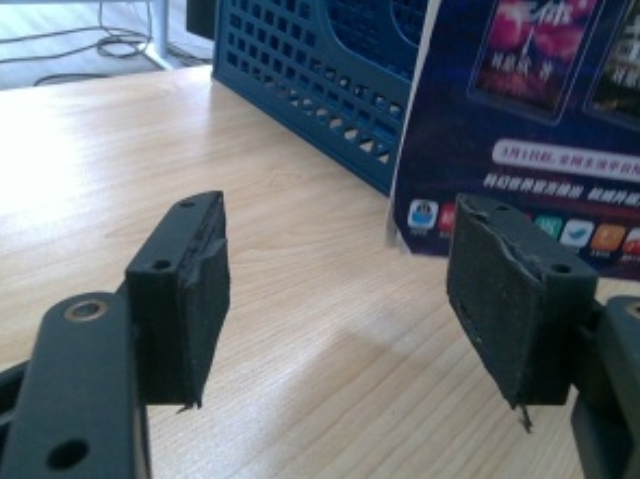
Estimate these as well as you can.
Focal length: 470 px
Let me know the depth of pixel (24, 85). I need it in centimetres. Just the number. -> 158.8
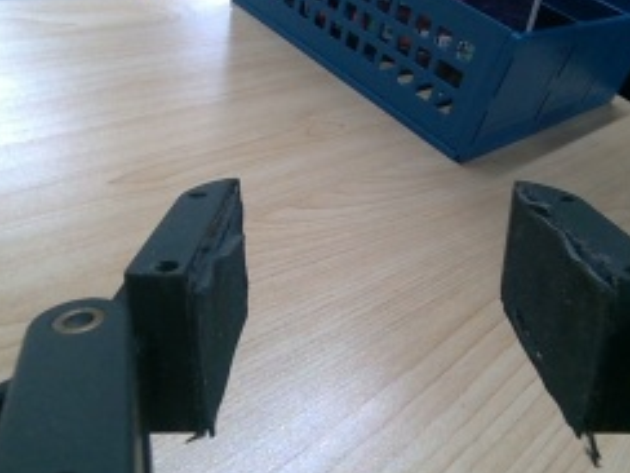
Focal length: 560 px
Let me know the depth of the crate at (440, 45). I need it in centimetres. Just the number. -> 34.6
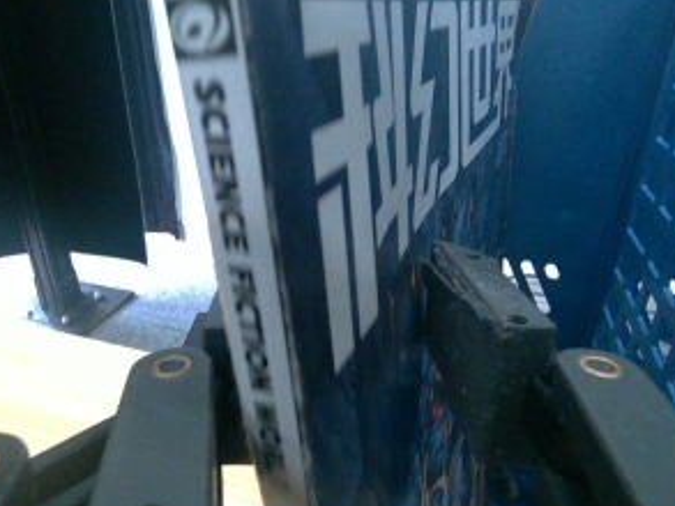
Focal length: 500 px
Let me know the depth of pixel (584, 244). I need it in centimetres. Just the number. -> 22.6
